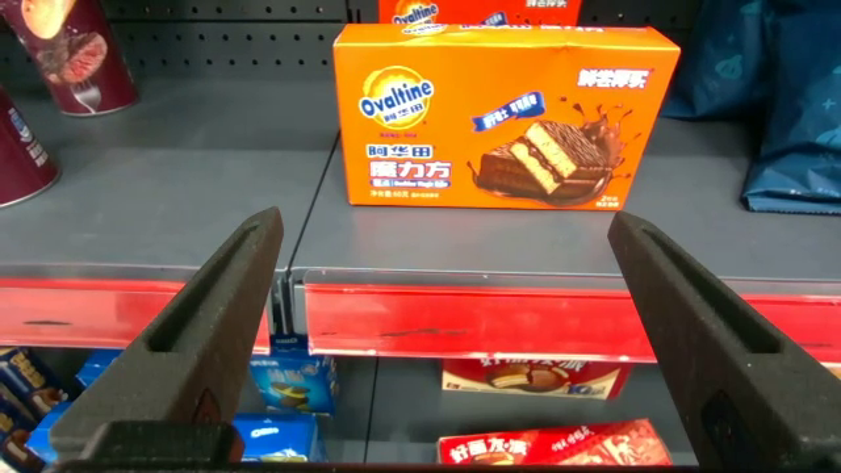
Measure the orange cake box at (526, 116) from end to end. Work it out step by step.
Actual size ~ 17.5 cm
Endpoints: (339, 113), (655, 119)
Apparent size = sqrt((655 - 339)**2 + (119 - 113)**2) = 316 px
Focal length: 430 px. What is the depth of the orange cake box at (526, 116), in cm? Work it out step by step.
Distance from the camera = focal length * actual size / apparent size = 430 * 17.5 / 316 = 23.8 cm
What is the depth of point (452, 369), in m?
0.61
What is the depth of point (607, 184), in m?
0.26
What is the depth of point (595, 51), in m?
0.22
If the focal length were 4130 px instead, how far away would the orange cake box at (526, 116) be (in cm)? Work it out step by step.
Distance from the camera = focal length * actual size / apparent size = 4130 * 17.5 / 316 = 228.7 cm
